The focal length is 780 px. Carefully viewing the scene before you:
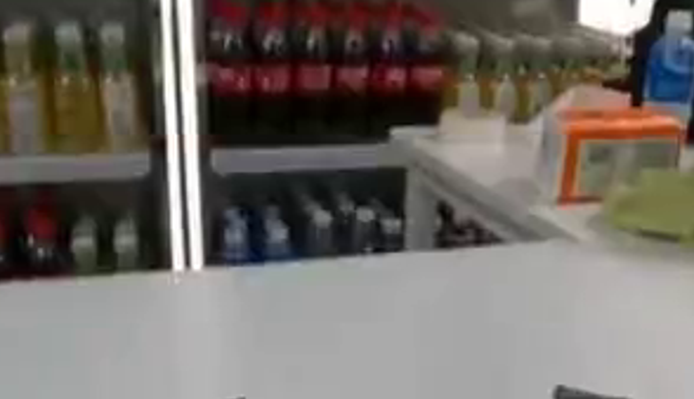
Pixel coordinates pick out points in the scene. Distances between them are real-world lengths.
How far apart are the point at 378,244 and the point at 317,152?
224 mm

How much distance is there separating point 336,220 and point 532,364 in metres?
1.030

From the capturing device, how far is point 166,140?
1.221 m

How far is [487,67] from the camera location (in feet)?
4.850

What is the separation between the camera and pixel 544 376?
46.4 centimetres

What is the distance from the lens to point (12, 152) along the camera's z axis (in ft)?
4.222

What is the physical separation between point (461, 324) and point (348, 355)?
0.093 meters

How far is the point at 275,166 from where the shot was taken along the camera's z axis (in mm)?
1370

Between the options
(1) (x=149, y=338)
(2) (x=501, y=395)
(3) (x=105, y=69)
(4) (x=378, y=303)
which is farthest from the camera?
(3) (x=105, y=69)

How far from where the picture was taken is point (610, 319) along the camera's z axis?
21.67 inches

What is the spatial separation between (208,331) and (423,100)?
1.019m

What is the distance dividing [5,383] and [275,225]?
1.042m

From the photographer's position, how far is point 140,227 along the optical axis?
1.440 meters

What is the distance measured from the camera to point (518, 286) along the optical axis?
23.99 inches

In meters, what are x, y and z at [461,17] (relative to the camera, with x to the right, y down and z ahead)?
(0.263, -0.411, 1.800)

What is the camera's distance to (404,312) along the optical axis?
0.552 m

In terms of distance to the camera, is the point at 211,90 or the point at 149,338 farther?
the point at 211,90

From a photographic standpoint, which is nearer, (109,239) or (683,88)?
(683,88)

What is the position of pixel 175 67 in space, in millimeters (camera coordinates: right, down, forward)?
(-254, -195, 1195)

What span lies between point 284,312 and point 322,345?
0.058m

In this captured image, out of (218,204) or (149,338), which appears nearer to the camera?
(149,338)

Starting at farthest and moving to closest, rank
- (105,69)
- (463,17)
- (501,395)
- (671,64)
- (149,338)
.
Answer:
(463,17), (105,69), (671,64), (149,338), (501,395)

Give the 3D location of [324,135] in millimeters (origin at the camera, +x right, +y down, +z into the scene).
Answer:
(-39, -112, 1419)
